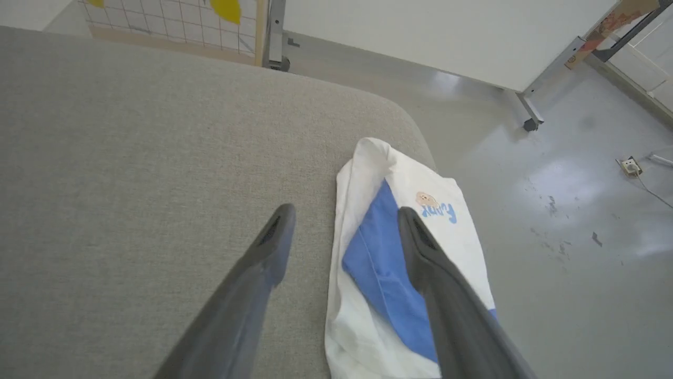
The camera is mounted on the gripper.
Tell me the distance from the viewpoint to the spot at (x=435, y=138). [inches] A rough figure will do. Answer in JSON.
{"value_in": 38}

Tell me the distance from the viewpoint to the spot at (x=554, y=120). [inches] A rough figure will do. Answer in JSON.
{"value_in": 51}

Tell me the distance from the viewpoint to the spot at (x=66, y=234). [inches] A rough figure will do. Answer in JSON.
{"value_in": 7}

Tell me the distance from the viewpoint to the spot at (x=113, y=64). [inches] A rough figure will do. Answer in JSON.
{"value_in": 11}

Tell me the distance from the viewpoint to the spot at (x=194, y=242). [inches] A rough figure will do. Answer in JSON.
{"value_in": 8}

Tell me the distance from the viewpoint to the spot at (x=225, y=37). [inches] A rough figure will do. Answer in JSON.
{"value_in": 29}

